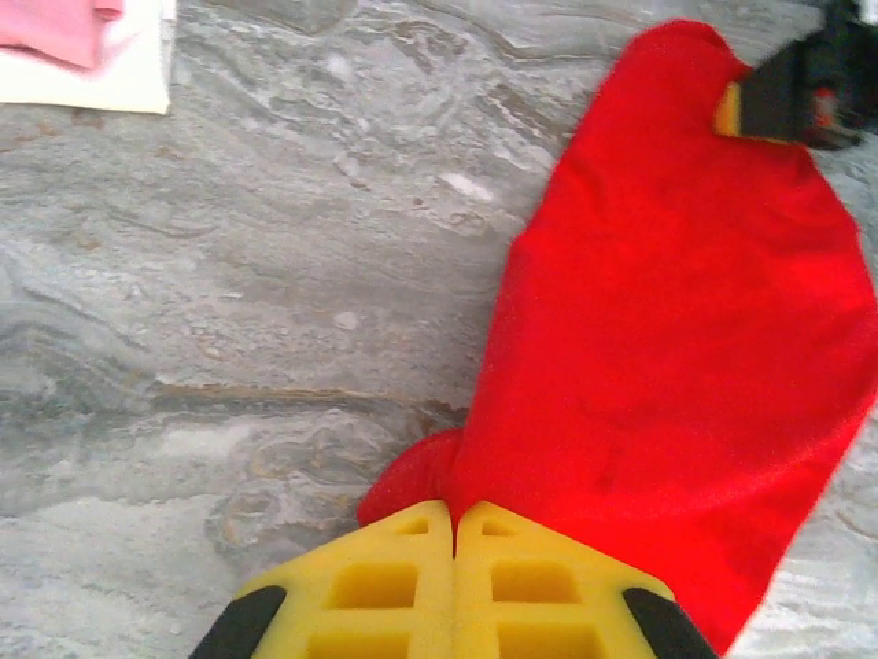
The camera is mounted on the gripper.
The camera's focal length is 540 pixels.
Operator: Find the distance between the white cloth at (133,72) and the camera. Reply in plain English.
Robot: Its depth is about 10.7 in.
